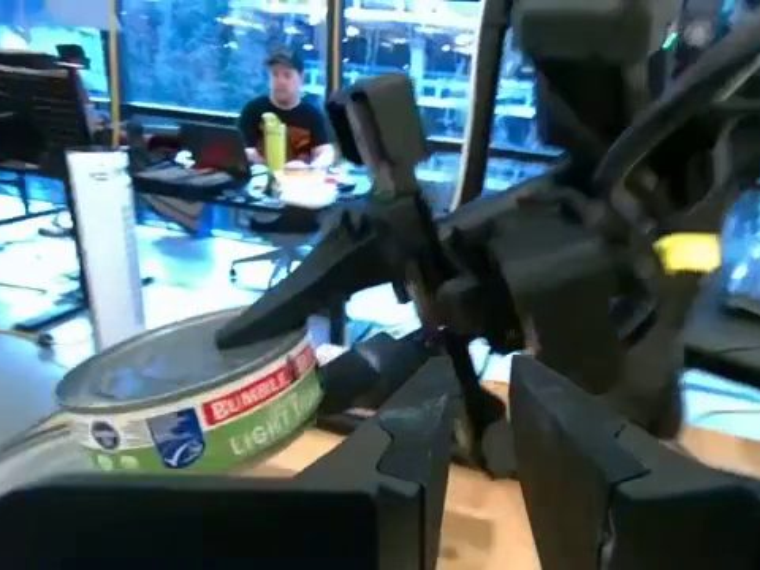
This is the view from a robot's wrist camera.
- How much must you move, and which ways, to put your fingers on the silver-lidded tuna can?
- 9.4 cm to the left, 3.5 cm down, 4.5 cm forward.
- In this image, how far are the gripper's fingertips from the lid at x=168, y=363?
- 13.1 cm.
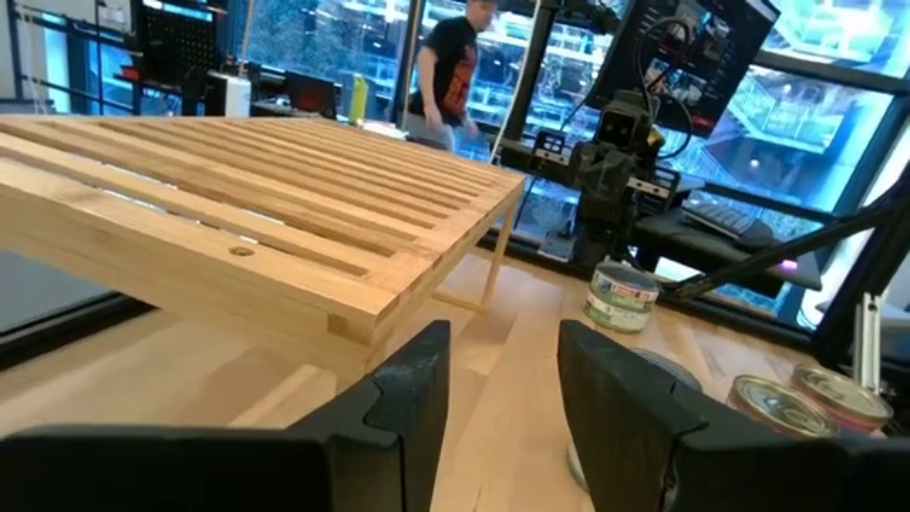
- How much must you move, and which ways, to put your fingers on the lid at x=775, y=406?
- 27.6 cm to the right, 21.0 cm down, 24.9 cm forward.
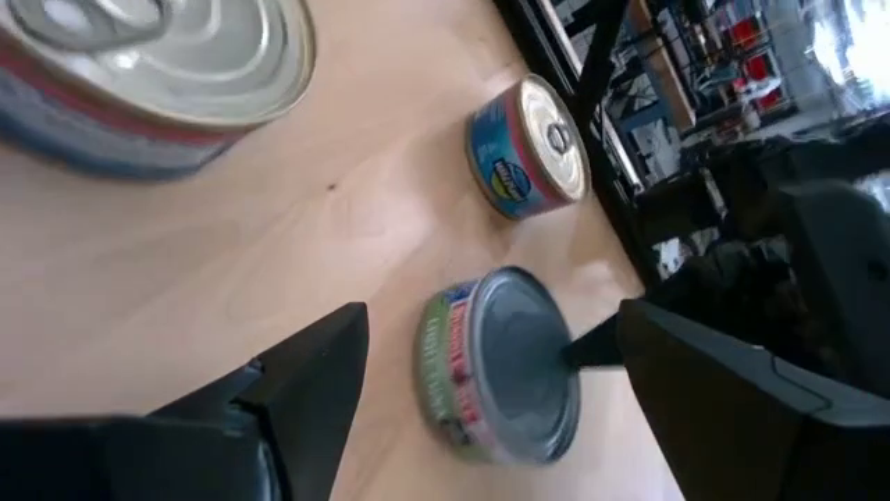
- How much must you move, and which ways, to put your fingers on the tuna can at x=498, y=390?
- 1.2 cm to the right, 6.5 cm down, 6.0 cm forward.
